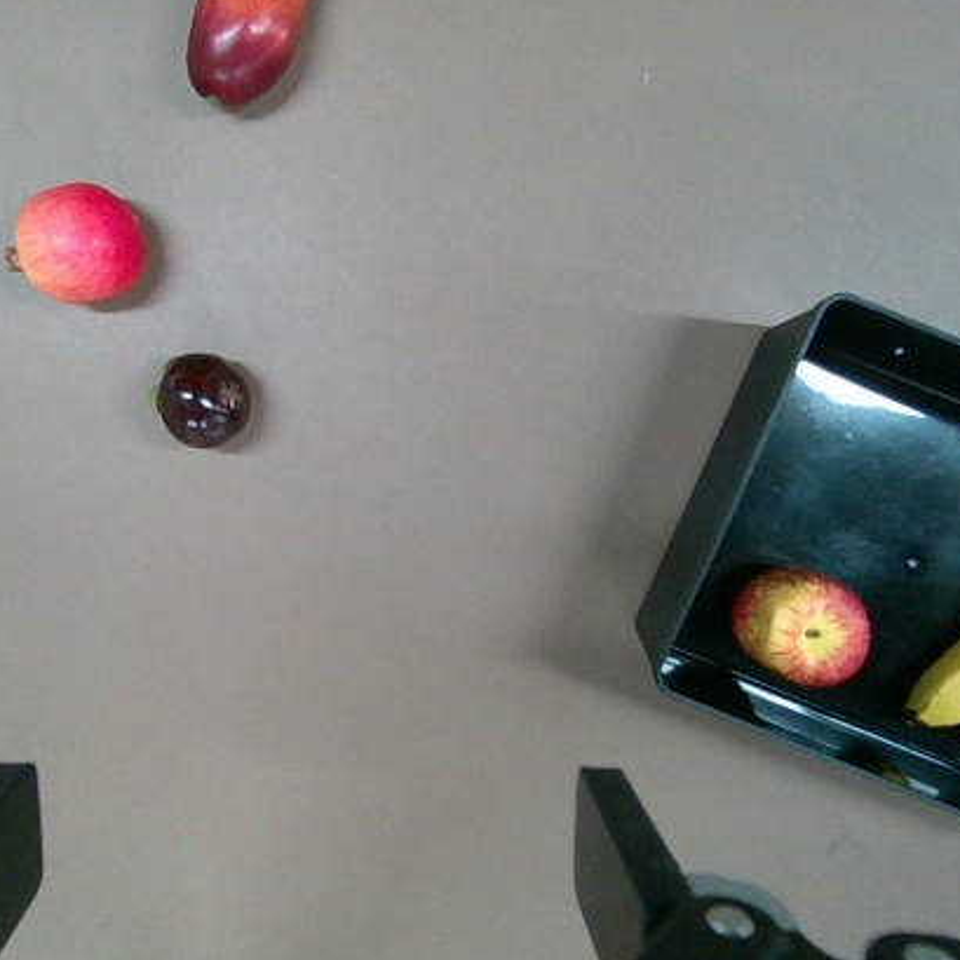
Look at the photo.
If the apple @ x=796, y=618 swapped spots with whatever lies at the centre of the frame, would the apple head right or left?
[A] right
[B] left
B

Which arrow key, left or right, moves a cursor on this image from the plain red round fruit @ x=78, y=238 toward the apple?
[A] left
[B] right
B

